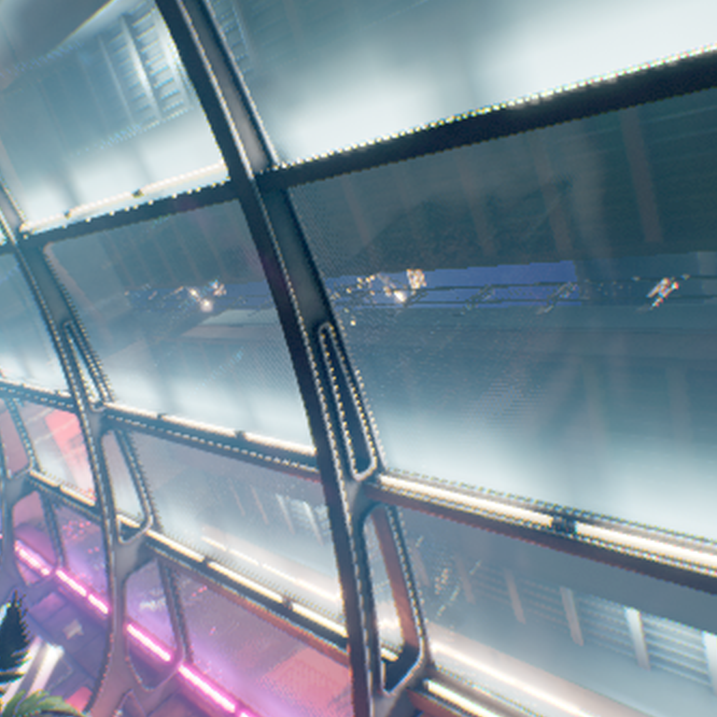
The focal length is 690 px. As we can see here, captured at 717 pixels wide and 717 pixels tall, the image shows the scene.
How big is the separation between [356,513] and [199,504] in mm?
25881

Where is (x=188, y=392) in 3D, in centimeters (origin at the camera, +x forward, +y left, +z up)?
(3006, 773, -156)

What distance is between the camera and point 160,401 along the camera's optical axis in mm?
29987

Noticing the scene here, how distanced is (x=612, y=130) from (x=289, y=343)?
8852 mm

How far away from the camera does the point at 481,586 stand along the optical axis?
73.0 feet

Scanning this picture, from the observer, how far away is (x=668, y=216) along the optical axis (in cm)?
1358

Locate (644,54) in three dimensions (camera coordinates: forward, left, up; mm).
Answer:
(10881, -4106, 4451)

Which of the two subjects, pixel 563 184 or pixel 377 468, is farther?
pixel 563 184

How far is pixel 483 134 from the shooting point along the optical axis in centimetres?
492

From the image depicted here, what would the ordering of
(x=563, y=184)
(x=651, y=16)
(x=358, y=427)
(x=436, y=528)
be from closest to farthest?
1. (x=358, y=427)
2. (x=651, y=16)
3. (x=563, y=184)
4. (x=436, y=528)

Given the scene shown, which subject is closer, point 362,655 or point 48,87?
point 362,655

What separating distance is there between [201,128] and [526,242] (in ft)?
29.6

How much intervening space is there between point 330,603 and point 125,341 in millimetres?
13890

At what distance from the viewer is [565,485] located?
688 inches

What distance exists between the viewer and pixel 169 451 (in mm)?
30303

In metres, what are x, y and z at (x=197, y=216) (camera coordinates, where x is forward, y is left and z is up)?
(22.64, 5.50, 4.75)

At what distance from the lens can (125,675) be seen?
13577mm

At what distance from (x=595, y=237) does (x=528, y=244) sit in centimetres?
148

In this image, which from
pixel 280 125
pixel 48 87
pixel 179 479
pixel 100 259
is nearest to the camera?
pixel 280 125

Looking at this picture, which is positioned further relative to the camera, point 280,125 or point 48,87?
point 48,87

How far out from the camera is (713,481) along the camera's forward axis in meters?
15.4

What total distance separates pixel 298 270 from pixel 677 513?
1186 cm

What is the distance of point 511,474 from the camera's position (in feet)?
60.7
